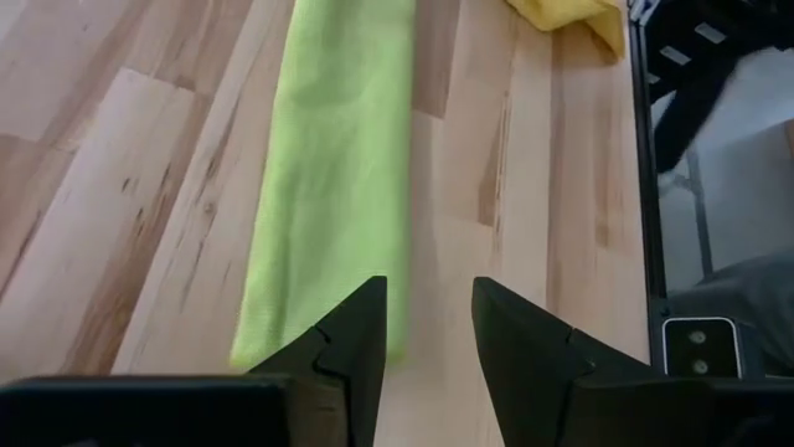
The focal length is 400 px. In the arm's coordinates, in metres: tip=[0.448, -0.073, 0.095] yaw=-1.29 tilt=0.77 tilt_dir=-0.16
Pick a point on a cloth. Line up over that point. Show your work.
Cloth: at (331, 230)
Where the gripper would land: (339, 329)
Gap right in the image ≈ -0.007 m
Gap up in the image ≈ 0.051 m
Image right, in the arm's axes = (cos(yaw), sin(yaw)) = (cos(-1.29), sin(-1.29)) = (0.277, -0.961)
Image up, in the arm's axes = (-sin(yaw), cos(yaw)) = (0.961, 0.277)
Move = gap right * image right + gap up * image up = -0.007 * (0.277, -0.961) + 0.051 * (0.961, 0.277) = (0.047, 0.021) m
New position = tip + move = (0.448, -0.073) + (0.047, 0.021) = (0.495, -0.052) m
Length of the move = sqrt(0.047^2 + 0.021^2) = 0.051 m
Lined up already (within 0.02 m)? 0.051 >= 0.02, so no
